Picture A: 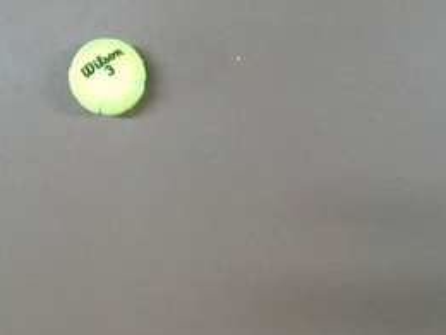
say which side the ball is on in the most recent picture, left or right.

Left

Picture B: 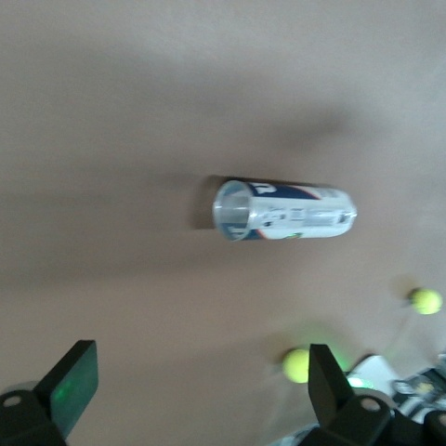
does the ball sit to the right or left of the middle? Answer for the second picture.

Right

